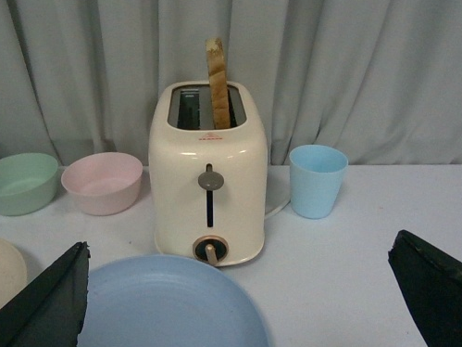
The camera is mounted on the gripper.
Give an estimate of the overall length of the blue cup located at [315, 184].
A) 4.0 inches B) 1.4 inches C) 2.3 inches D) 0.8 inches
A
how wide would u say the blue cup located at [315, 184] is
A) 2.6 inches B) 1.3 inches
A
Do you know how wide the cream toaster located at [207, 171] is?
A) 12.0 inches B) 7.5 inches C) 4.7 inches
C
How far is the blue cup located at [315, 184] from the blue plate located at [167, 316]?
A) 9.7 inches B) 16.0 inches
A
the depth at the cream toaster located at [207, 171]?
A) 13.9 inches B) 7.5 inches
A
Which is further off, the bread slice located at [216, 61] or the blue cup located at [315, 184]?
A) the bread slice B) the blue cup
B
